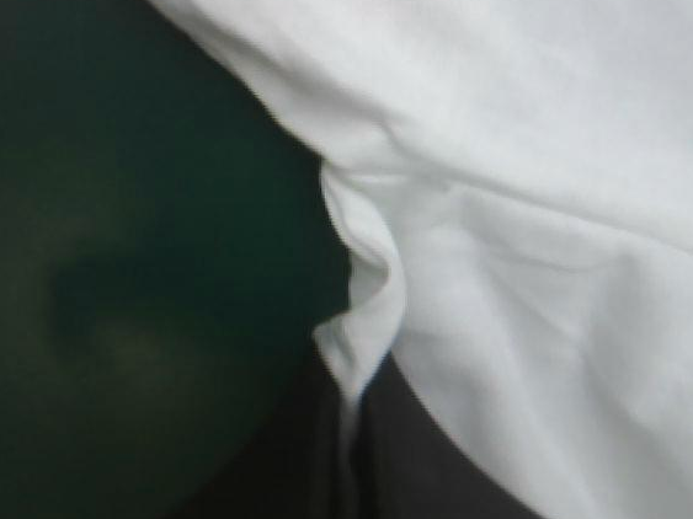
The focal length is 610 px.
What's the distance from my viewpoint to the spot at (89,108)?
10.5 cm
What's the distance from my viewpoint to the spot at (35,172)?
10.7 cm
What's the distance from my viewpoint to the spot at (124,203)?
11.0 cm
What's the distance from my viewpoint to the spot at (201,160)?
10.9 cm
